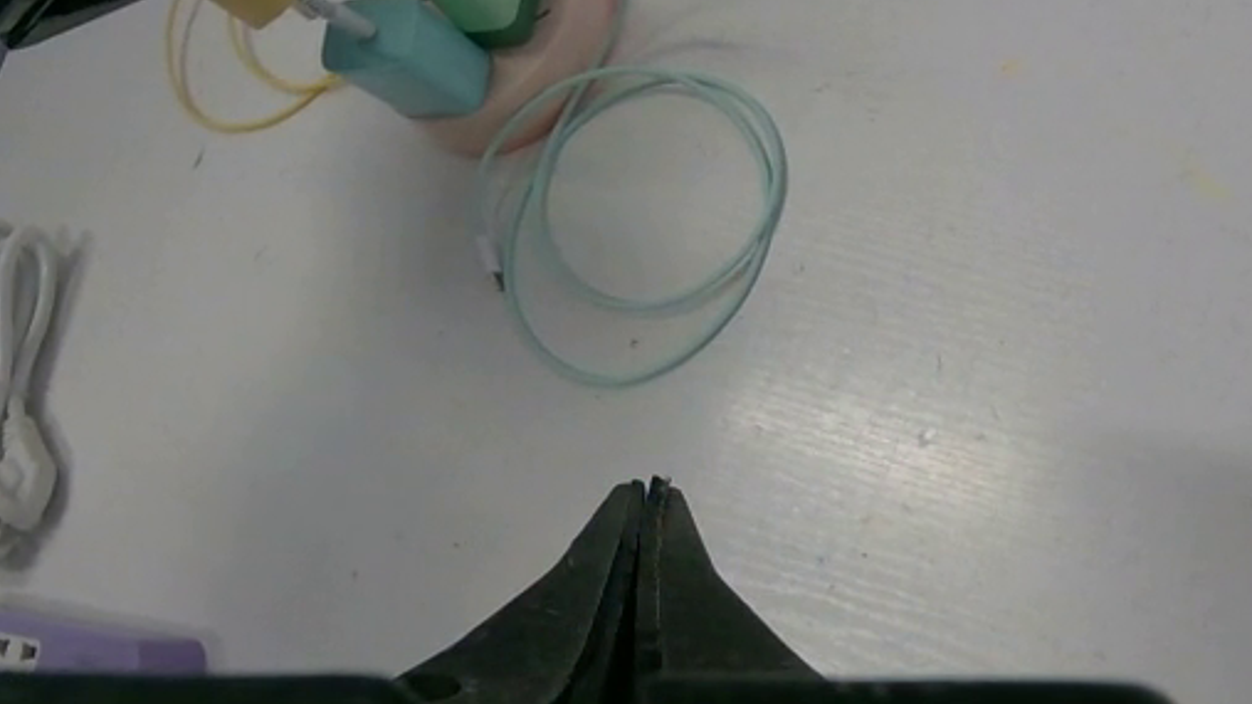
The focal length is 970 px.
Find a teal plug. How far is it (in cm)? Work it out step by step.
Pixel: (423, 67)
Edges: (350, 21), (485, 99)
Size in the image = √((485 - 350)² + (99 - 21)²) = 156 px
Real size ≈ 5.3 cm
Distance from the camera = focal length · real size / size in the image = 970 · 5.3 / 156 = 33.0 cm
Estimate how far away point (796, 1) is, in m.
0.350
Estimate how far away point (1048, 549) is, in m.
0.269
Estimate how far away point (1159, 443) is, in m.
0.264
